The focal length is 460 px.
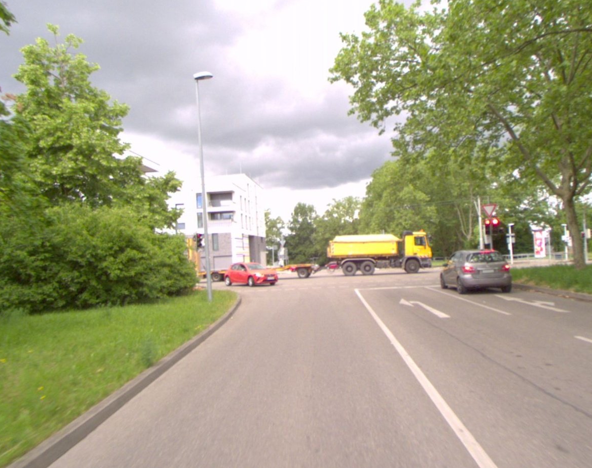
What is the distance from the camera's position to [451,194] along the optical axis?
70.5 metres

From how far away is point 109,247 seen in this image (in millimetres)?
14844

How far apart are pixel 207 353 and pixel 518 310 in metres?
8.31

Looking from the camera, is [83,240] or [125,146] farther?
[125,146]

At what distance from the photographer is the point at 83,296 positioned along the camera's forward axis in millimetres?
17705

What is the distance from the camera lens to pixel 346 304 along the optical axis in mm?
15717

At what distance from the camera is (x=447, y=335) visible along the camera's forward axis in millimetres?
9053

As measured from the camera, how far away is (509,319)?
34.7ft

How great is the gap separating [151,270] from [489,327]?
1161cm

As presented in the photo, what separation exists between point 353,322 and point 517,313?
167 inches

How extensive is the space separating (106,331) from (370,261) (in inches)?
1028

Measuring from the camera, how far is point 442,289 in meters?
18.8

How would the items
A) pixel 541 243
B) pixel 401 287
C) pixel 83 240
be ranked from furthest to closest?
pixel 541 243
pixel 401 287
pixel 83 240

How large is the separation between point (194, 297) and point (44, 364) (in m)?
12.8

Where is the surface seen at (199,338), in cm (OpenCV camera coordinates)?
(-192, 210, 926)

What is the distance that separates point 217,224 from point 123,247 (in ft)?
174

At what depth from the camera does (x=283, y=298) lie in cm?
1890

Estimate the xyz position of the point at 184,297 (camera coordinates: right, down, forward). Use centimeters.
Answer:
(-469, 273, 1975)

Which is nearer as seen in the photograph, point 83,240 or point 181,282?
point 83,240

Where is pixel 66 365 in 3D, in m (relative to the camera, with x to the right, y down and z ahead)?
(-3.37, 1.95, 6.88)

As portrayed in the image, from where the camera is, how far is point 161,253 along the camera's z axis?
18.5 metres

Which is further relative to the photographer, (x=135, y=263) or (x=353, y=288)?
(x=353, y=288)

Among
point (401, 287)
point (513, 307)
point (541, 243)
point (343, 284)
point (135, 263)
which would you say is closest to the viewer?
point (513, 307)
